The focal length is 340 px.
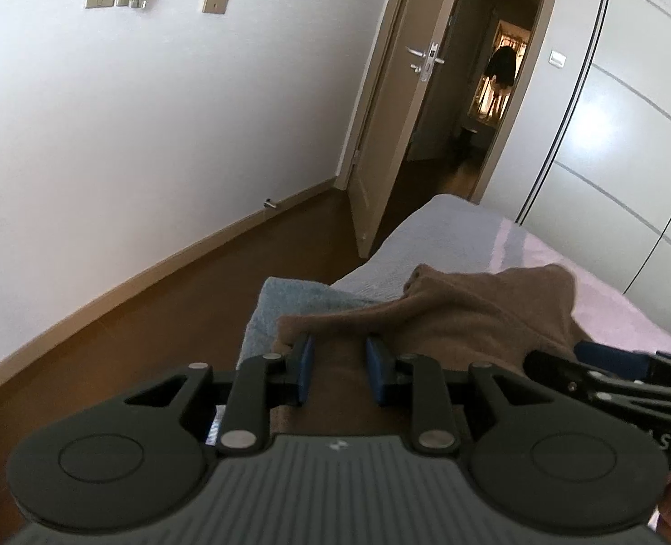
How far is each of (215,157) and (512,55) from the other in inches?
147.73

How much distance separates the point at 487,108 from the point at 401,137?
2.987 meters

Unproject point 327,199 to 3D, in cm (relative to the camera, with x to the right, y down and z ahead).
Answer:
(-4.8, -44.1, 202.1)

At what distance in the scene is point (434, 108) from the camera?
9.400 feet

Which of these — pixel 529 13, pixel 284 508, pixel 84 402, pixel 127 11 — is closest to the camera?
pixel 284 508

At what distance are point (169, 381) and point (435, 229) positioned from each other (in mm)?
775

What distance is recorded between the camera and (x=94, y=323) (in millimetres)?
971

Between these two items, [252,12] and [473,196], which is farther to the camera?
[473,196]

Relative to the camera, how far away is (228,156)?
47.94 inches

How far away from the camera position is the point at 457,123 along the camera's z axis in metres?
3.548

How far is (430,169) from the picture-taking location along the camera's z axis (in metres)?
3.057

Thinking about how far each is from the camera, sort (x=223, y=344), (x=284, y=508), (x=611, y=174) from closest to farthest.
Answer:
(x=284, y=508) < (x=223, y=344) < (x=611, y=174)

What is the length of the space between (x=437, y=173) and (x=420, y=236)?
102.23 inches

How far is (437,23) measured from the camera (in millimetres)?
981

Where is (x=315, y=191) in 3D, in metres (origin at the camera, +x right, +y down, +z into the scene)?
(-0.117, -0.477, 1.967)

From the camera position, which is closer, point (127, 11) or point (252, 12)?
point (127, 11)

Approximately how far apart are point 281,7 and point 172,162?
698 mm

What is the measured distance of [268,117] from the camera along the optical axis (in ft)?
4.200

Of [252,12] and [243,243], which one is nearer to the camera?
[252,12]

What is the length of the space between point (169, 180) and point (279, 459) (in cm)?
116.5

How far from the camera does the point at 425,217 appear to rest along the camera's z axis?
0.826m

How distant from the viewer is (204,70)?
884mm

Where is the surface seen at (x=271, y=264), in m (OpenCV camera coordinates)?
(-0.278, -0.035, 1.462)
